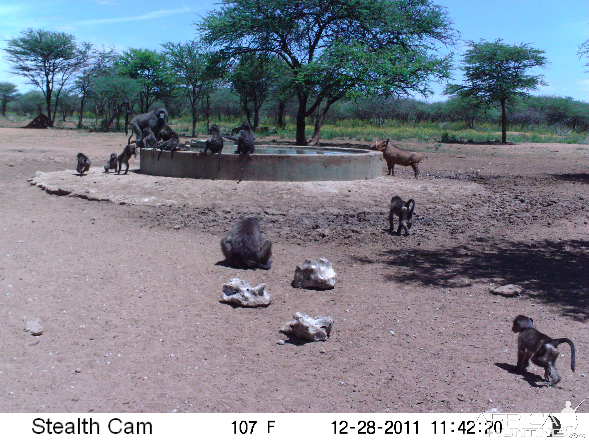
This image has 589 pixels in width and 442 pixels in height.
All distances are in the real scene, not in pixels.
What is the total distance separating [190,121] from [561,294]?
4873cm

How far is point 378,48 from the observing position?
21203 mm

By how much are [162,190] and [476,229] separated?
6222mm

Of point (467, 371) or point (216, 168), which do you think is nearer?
point (467, 371)

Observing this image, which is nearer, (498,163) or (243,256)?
(243,256)

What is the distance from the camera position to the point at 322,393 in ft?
11.0

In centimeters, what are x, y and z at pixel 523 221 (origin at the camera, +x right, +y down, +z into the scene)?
(447, 0, 916)

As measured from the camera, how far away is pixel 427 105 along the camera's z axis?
61094mm

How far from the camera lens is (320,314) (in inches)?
189

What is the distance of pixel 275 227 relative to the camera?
8.10 m

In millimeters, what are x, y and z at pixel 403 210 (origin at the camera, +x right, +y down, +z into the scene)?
(1836, -168, 7871)

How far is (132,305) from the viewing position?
473cm

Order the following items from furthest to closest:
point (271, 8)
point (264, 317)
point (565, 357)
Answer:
point (271, 8) → point (264, 317) → point (565, 357)

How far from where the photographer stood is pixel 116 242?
7.04 metres

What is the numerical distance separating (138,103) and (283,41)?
2116 centimetres

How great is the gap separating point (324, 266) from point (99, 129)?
112 ft

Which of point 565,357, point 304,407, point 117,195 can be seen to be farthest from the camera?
point 117,195

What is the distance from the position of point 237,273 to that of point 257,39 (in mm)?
17830

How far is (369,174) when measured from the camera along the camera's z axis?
11.0m

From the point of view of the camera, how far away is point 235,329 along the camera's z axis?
173 inches

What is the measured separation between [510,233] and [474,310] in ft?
13.5

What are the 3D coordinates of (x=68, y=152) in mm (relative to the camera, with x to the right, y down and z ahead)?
(-8868, -2684, 18406)
